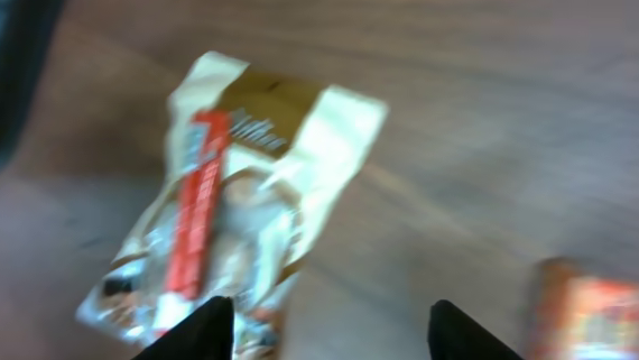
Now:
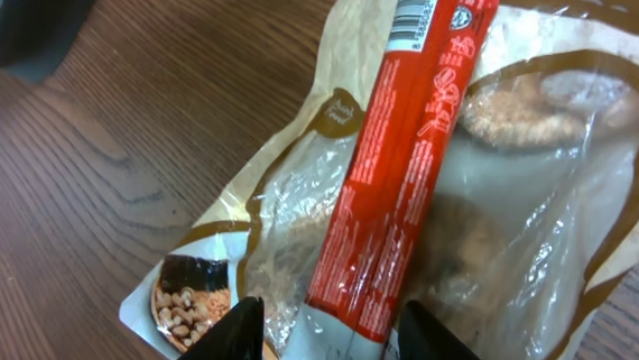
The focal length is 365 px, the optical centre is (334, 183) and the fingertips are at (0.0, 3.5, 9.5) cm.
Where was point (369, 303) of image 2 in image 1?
[188, 286]
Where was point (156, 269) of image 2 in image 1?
[97, 286]
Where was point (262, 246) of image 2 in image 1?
[150, 265]
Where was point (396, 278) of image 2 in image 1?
[197, 274]
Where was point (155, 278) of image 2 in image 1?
[97, 291]
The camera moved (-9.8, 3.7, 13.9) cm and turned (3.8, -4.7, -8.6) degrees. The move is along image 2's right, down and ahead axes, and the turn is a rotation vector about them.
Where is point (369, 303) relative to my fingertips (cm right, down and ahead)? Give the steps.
In image 1: (188, 286)
Lens distortion: small
Without the rotation = (188, 286) rotated by (-3.8, 4.7, 8.6) degrees = (204, 288)
Disparity in x = 204 - 369 = -165 px
Pixels from centre = 204 - 334 = -130 px
Depth = (focal length * move right - pixels from centre * move ahead) / disparity = (365 * (-9.8) - (-130) * 13.9) / (-165) = (-3577 - (-1807)) / (-165) = -1770 / (-165) = 10.7 cm
Right of the camera = (x - centre x) * depth / focal length = (369 - 334) * 10.7 / 365 = 1.0 cm
Down from the camera = (y - centre y) * depth / focal length = (303 - 183) * 10.7 / 365 = 3.5 cm
From the fingertips = (right, down, depth) - fingertips = (1.0, 3.5, 10.7) - (0.0, 3.5, 9.5) = (1.0, 0.0, 1.2) cm
Would closing now pinch that exact spot? maybe
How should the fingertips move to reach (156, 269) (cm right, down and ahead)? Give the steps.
In image 1: (97, 286)
Lens distortion: small, but the parallax is too slight for a reliable depth
Depth ~ 14.1 cm
Right of the camera = (x - centre x) * depth / focal length = (156 - 334) * 14.1 / 365 = -6.9 cm
Down from the camera = (y - centre y) * depth / focal length = (269 - 183) * 14.1 / 365 = 3.3 cm
From the fingertips = (right, down, depth) - fingertips = (-6.9, 3.3, 14.1) - (0.0, 3.5, 9.5) = (-6.9, -0.2, 4.6) cm
Would closing now pinch that exact spot? no
